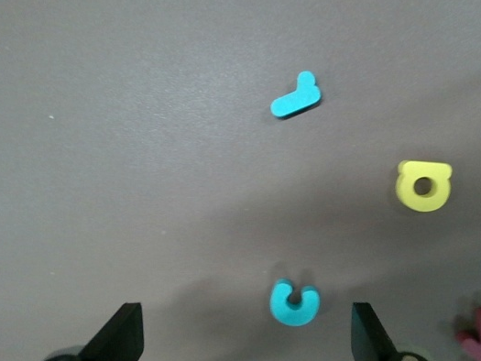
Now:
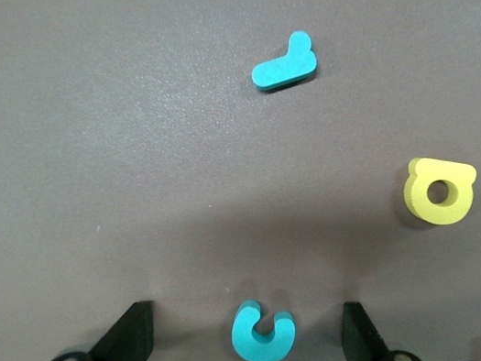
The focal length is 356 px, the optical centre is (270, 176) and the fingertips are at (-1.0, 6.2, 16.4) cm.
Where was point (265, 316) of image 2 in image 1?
[295, 289]
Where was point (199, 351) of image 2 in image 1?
[246, 318]
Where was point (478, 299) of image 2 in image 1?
[460, 266]
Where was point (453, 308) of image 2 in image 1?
[440, 274]
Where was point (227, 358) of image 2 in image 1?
[268, 323]
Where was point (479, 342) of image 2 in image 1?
[463, 299]
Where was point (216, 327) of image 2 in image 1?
[258, 300]
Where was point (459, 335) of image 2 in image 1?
[447, 295]
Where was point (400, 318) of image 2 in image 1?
[399, 285]
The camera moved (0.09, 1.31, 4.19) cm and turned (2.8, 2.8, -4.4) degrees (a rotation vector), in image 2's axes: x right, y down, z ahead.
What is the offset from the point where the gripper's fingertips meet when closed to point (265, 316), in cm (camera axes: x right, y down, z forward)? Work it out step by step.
Match in image 1: (295, 289)
Lens distortion: small
Without the rotation = (295, 289) rotated by (-2.8, -2.8, 4.4) degrees = (268, 309)
Parallax in y = 309 - 316 = -7 px, too small to triangulate
Depth by eye ≈ 14.5 cm
Right of the camera = (x - centre x) × depth / focal length = (265 - 270) × 14.5 / 356 = -0.2 cm
Down from the camera = (y - centre y) × depth / focal length = (316 - 176) × 14.5 / 356 = 5.7 cm
From the fingertips = (right, down, depth) - fingertips = (-0.2, 5.7, 14.5) - (-1.0, 6.2, 16.4) = (0.8, -0.5, -1.9) cm
Would closing now pinch that exact spot? yes
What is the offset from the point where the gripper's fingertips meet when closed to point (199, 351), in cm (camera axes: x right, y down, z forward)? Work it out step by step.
Match in image 1: (246, 318)
Lens distortion: small
Without the rotation = (246, 318) rotated by (-2.8, -2.8, 4.4) degrees = (216, 336)
Parallax in x = 216 - 199 = 17 px
Pixels from centre = 216 - 270 = -54 px
Depth = (focal length × move right - pixels from centre × move ahead) / parallax = (356 × 0.09 - (-54) × 4.19) / 17 = (32.04 - (-226.26)) / 17 = 258.3 / 17 = 15.2 cm
Right of the camera = (x - centre x) × depth / focal length = (199 - 270) × 15.2 / 356 = -3.0 cm
Down from the camera = (y - centre y) × depth / focal length = (351 - 176) × 15.2 / 356 = 7.5 cm
From the fingertips = (right, down, depth) - fingertips = (-3.0, 7.5, 15.2) - (-1.0, 6.2, 16.4) = (-2.0, 1.3, -1.2) cm
Would closing now pinch that exact spot? maybe
